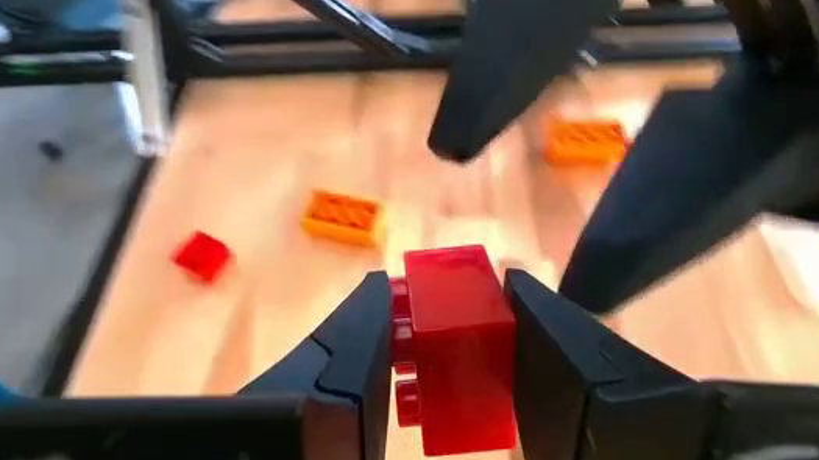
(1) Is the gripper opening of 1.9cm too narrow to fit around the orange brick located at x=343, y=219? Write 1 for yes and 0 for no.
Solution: 1
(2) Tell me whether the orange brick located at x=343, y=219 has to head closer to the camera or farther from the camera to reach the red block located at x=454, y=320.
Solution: closer
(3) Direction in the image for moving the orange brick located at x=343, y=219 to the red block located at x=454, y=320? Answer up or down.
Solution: down
